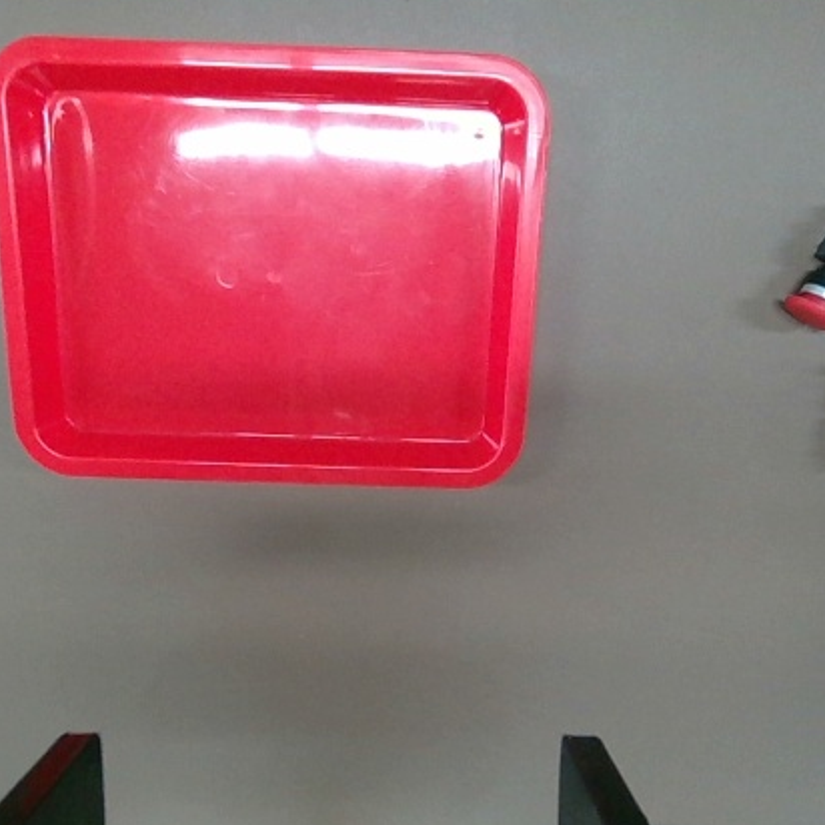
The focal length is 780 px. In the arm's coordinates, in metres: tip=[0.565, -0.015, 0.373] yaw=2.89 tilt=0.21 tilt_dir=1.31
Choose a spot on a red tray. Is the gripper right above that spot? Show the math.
Red tray: pixel (267, 249)
Going straight down, the gripper lands at: (367, 384)
Gap right in the image ≈ -0.062 m
Gap up in the image ≈ 0.090 m
Image right, in the arm's axes = (cos(yaw), sin(yaw)) = (cos(2.89), sin(2.89)) = (-0.969, 0.249)
Image up, in the arm's axes = (-sin(yaw), cos(yaw)) = (-0.249, -0.969)
Move = gap right × image right + gap up × image up = -0.062 × (-0.969, 0.249) + 0.090 × (-0.249, -0.969) = (0.038, -0.103) m
New position = tip + move = (0.565, -0.015) + (0.038, -0.103) = (0.603, -0.118) m
Length of the move = √(0.038² + (-0.103)²) = 0.110 m
Lined up (within 0.02 m)? 0.110 ≥ 0.02, so no
